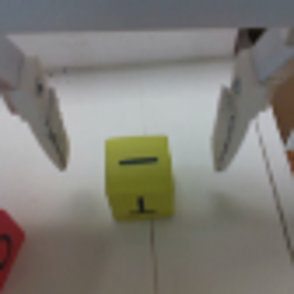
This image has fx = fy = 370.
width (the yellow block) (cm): 3.2
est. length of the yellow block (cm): 4.5
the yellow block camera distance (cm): 18.5
